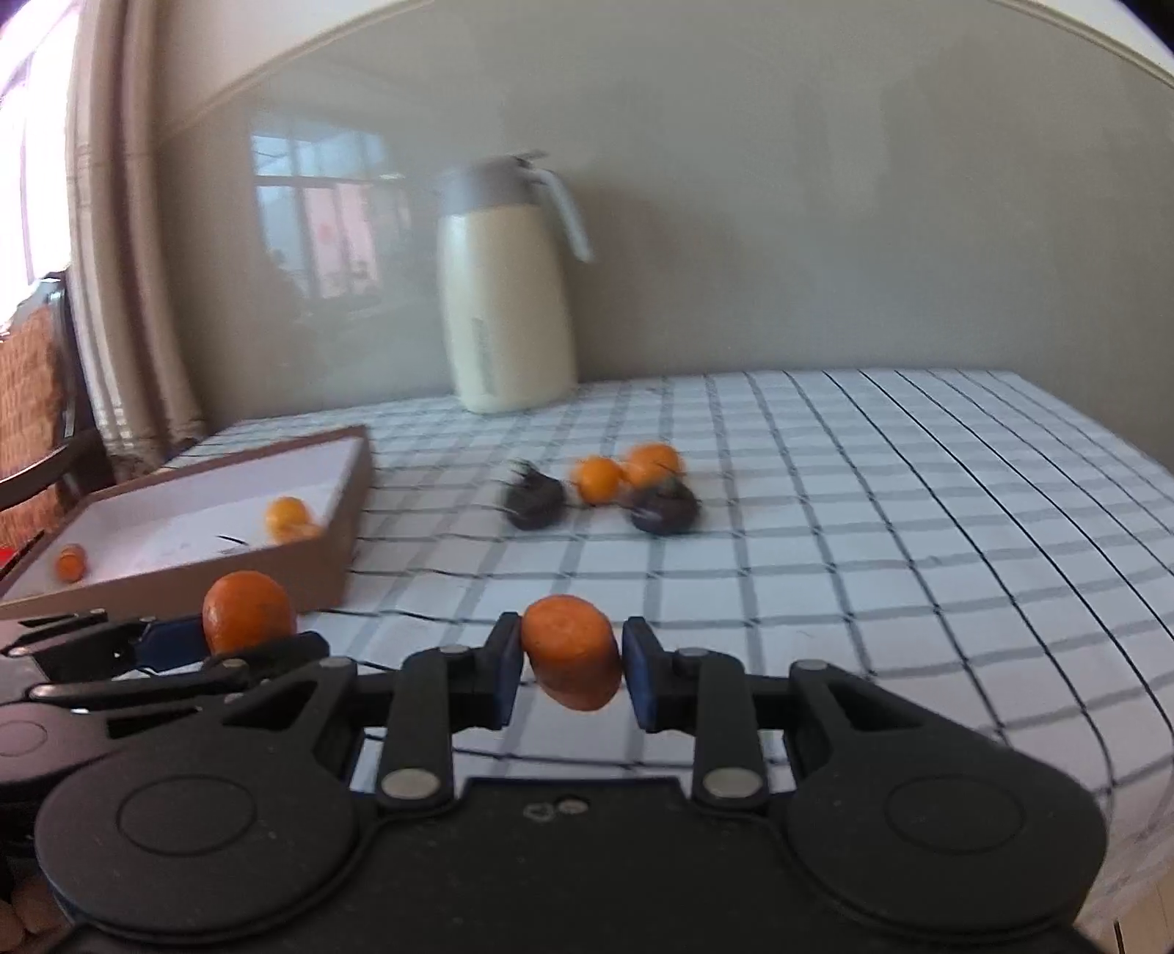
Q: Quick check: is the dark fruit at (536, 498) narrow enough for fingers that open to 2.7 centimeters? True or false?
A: false
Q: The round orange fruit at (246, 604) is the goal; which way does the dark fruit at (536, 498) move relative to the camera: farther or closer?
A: closer
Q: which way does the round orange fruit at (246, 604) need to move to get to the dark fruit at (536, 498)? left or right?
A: right
